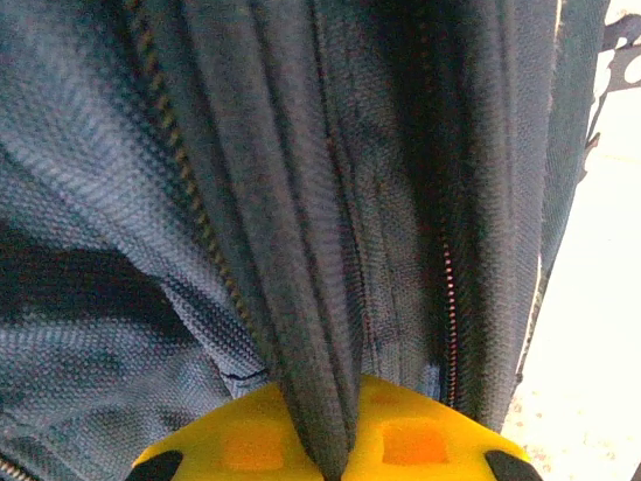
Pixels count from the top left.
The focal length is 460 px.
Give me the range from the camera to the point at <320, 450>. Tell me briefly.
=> Roughly 6.4 cm.
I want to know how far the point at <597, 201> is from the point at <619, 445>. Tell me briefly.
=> ~36.1 cm
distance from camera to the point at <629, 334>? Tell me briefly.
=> 65.4 cm.
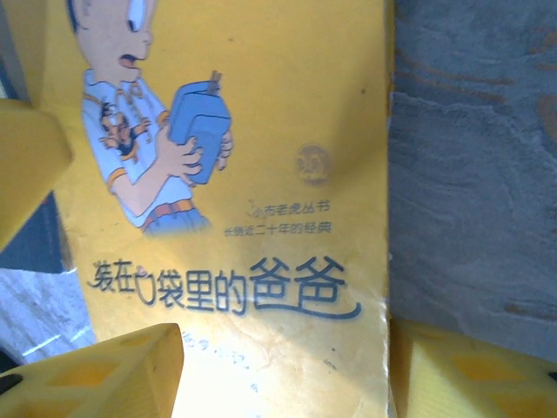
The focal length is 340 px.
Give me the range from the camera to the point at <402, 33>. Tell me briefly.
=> Roughly 7.9 cm.
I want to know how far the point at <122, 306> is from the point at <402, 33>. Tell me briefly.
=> ~14.0 cm
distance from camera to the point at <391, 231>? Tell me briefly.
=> 9.4 cm.
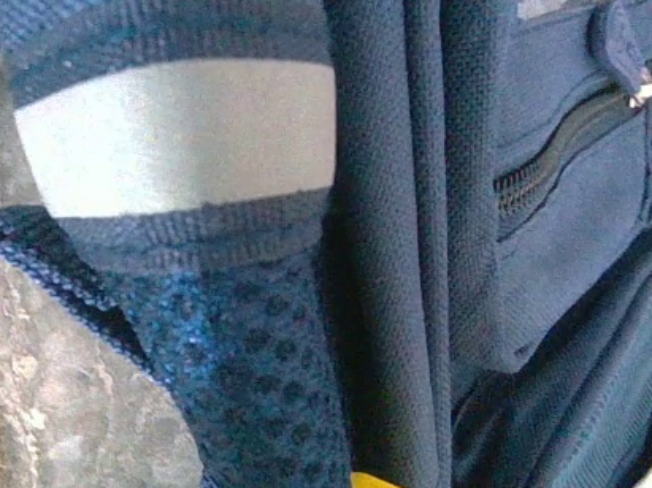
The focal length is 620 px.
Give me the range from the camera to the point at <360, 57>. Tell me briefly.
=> Roughly 8.2 cm.
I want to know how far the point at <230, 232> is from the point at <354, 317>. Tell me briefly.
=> ~4.1 cm
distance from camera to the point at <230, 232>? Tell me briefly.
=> 5.5 cm.
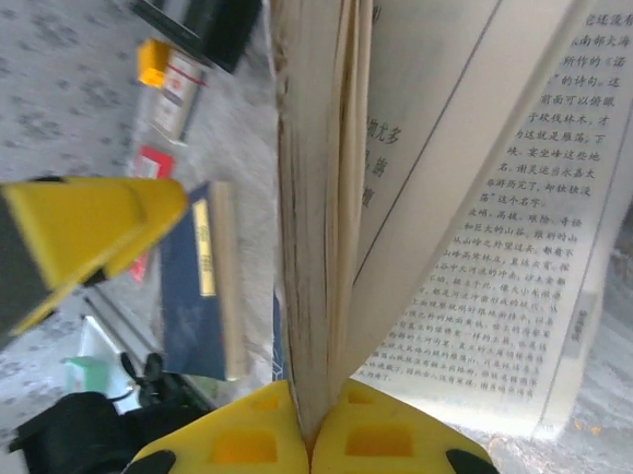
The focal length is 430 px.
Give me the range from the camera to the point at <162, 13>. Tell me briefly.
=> Roughly 44.1 cm.
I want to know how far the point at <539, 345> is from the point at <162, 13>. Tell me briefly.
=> ~45.7 cm
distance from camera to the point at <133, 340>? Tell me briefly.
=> 53.5 cm.
